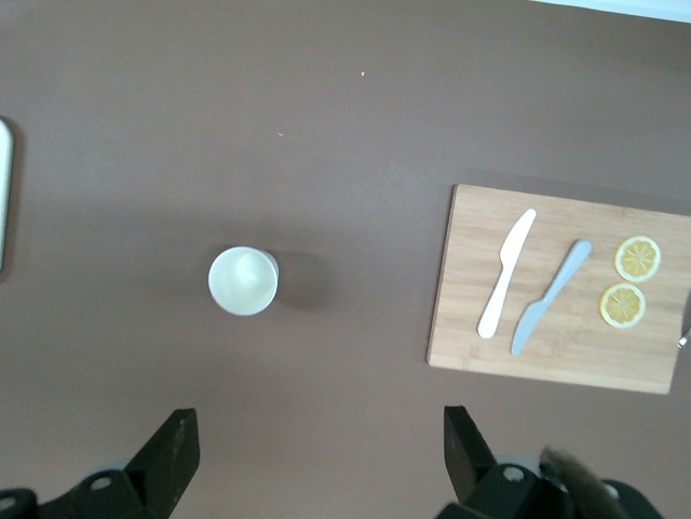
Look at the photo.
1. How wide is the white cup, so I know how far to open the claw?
8 centimetres
